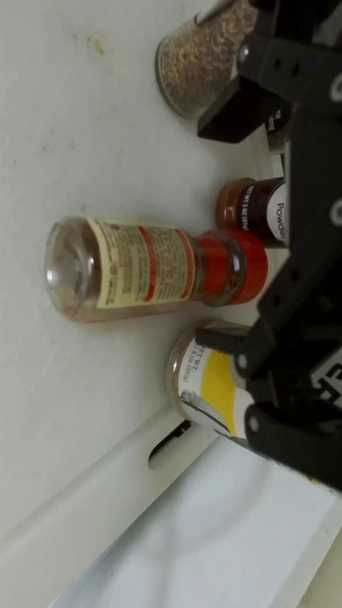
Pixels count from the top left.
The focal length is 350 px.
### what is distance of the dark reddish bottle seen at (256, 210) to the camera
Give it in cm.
19.6

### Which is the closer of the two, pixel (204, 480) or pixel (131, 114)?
pixel (131, 114)

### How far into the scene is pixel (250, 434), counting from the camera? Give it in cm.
10.7

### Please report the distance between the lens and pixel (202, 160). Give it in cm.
21.0

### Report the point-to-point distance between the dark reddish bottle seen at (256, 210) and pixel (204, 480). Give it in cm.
19.8

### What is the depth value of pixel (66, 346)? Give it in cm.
16.8

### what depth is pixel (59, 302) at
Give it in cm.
16.0

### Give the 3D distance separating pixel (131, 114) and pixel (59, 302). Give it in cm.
10.1

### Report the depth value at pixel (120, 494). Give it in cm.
20.1

